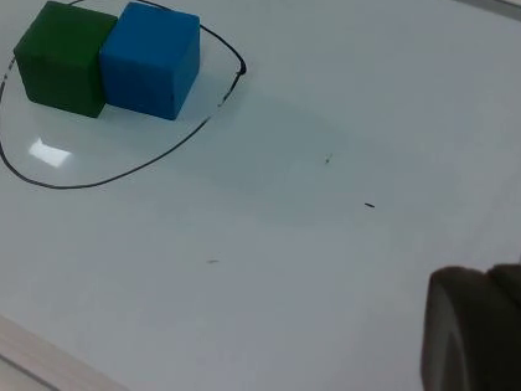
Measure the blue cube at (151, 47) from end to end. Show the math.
True span: about 6.8 cm
Edge pixels: (137, 111), (161, 8)
Apparent span = sqrt((161 - 137)^2 + (111 - 8)^2) = 106 px
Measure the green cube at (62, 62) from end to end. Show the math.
True span: about 6.6 cm
Edge pixels: (52, 106), (75, 7)
Apparent span = sqrt((75 - 52)^2 + (106 - 7)^2) = 102 px
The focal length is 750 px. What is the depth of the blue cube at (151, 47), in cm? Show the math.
Distance from the camera = focal length * true span / apparent span = 750 * 6.8 / 106 = 48.1 cm
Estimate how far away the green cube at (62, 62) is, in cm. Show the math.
Distance from the camera = focal length * true span / apparent span = 750 * 6.6 / 102 = 48.5 cm
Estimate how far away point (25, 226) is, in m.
0.441
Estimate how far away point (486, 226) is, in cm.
43.8
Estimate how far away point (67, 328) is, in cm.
40.1
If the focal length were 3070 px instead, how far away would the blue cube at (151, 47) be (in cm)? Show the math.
Distance from the camera = focal length * true span / apparent span = 3070 * 6.8 / 106 = 196.9 cm
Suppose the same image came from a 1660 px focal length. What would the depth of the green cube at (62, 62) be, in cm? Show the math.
Distance from the camera = focal length * true span / apparent span = 1660 * 6.6 / 102 = 107.4 cm
